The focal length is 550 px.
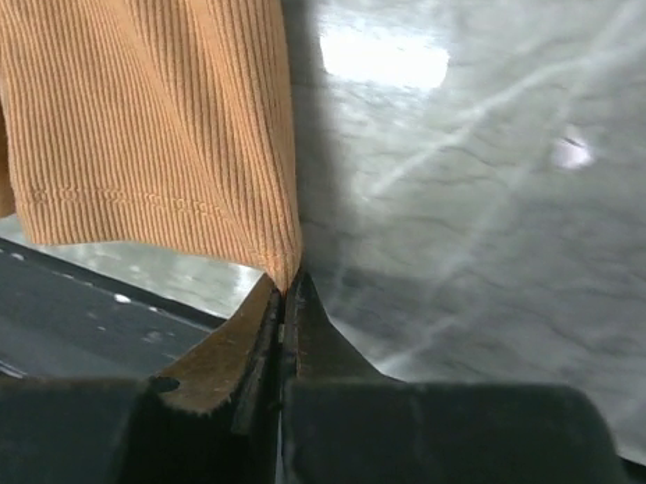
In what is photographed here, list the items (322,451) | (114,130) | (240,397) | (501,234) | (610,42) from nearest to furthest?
(322,451) < (240,397) < (610,42) < (501,234) < (114,130)

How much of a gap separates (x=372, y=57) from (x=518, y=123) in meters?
0.033

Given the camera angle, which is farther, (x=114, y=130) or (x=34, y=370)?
(x=34, y=370)

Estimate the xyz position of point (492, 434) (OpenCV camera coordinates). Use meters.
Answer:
(0.010, 0.011, 0.032)

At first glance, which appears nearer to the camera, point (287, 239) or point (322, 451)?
point (322, 451)

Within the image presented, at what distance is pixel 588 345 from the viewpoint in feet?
0.407

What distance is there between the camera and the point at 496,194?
4.59 inches

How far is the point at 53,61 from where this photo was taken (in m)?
0.137

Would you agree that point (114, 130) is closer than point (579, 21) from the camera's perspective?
No

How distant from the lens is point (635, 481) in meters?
0.135

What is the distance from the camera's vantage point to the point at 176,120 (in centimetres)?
12.7

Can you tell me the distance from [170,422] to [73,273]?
17.3 centimetres

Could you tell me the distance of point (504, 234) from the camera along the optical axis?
0.120 m

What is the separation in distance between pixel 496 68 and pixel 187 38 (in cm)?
6.7

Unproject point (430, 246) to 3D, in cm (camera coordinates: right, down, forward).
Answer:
(2.5, 0.1, 12.9)

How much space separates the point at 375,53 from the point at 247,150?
0.116ft

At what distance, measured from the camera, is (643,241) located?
0.109 m

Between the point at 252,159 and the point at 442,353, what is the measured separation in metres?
0.069

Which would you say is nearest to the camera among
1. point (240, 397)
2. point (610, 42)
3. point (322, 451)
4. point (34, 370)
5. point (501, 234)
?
point (322, 451)

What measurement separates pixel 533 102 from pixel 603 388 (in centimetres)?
6.9

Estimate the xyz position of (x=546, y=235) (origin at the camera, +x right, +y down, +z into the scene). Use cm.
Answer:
(4.7, -0.1, 11.6)

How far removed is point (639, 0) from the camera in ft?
0.297

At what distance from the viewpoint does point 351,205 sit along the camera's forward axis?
0.133 m
